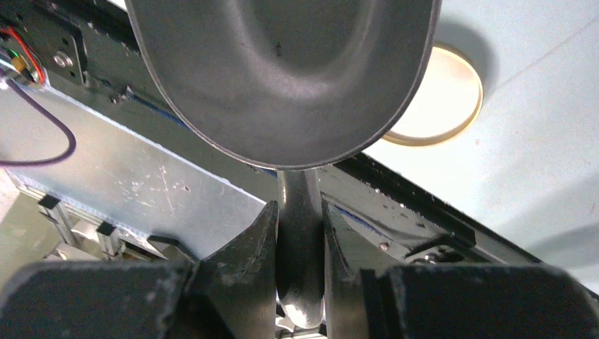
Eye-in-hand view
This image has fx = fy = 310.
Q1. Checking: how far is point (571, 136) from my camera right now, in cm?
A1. Roughly 21.1 cm

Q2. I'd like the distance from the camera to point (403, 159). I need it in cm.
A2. Roughly 27.3 cm

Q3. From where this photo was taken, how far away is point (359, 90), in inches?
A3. Roughly 4.0 in

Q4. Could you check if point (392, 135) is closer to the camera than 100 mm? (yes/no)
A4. No

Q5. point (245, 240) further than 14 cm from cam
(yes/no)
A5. No

